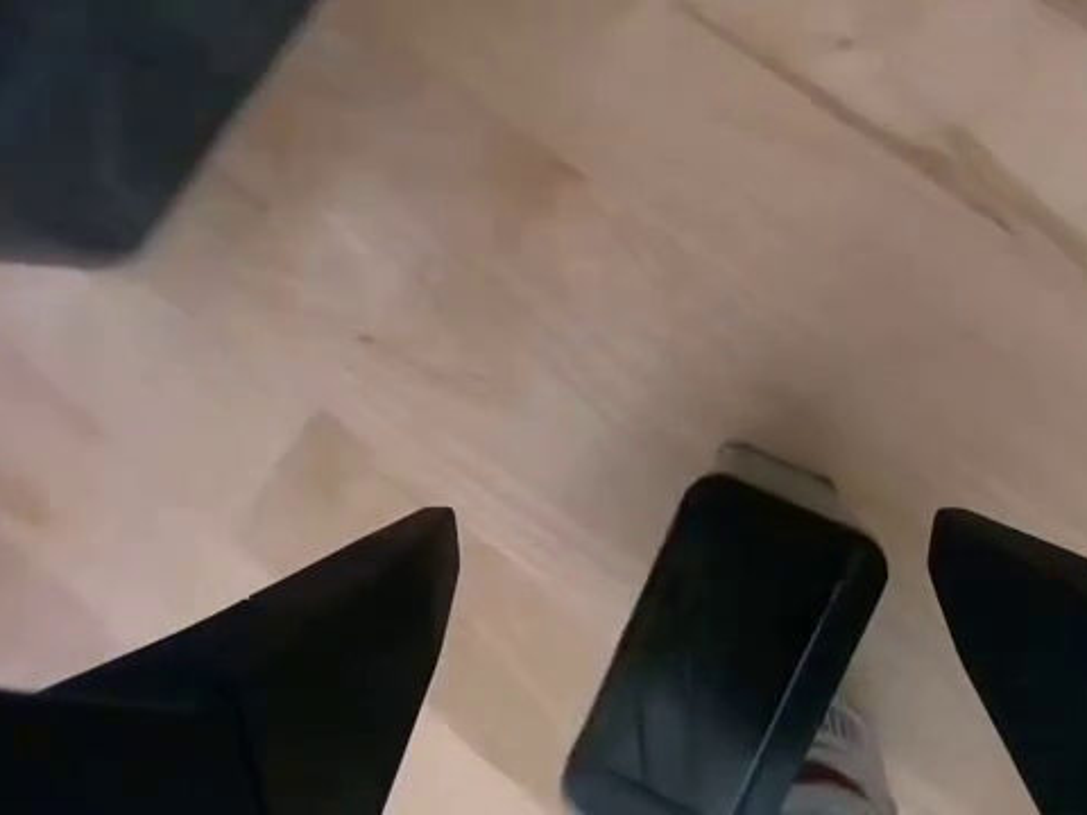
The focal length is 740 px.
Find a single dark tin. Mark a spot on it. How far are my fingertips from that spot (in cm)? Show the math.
Where the fingertips would meet: at (703, 543), depth ≈ 11.0 cm
Single dark tin: at (732, 646), depth ≈ 10.6 cm
Ahead = object depth - fingertip depth = 10.6 - 11.0 = -0.4 cm
Right of the fingertips ≈ 0.4 cm
Down from the fingertips ≈ 1.4 cm
Straight-line distance = √(ahead² + right² + down²) = √((-0.4)² + 0.4² + 1.4²) = 1.5 cm
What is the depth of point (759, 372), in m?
0.18
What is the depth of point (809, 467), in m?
0.18
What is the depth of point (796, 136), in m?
0.18
